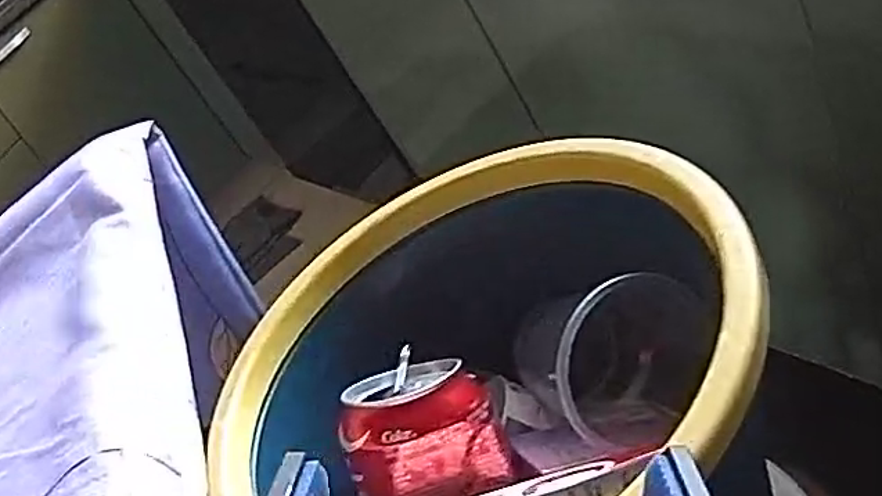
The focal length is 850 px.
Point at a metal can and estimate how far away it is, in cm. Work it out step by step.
Location: (416, 430)
Endpoints: (351, 473), (494, 414)
Apparent size = sqrt((494 - 351)**2 + (473 - 414)**2) = 155 px
Physical size ~ 6.4 cm
Distance from the camera = focal length * physical size / apparent size = 850 * 6.4 / 155 = 35.1 cm
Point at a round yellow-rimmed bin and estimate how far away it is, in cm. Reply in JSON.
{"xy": [439, 273], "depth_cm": 40.8}
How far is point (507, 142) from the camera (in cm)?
104.1
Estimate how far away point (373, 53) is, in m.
1.120
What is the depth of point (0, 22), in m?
1.651
